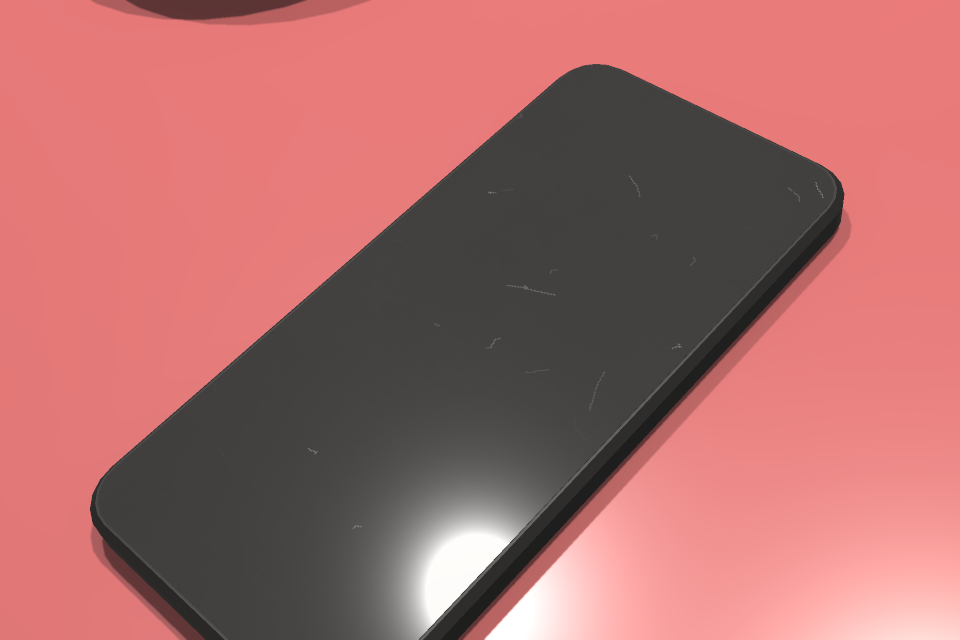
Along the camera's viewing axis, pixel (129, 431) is 24.0 cm out.
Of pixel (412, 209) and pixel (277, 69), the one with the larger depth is pixel (277, 69).
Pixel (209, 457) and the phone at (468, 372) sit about 4.8 cm from each other.
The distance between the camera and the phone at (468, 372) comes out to 22.8 cm.
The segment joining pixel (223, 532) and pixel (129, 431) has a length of 3.8 cm.
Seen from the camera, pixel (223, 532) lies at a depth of 21.4 cm.
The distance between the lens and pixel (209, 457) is 22.4 cm.
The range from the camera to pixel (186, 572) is 21.0 cm.
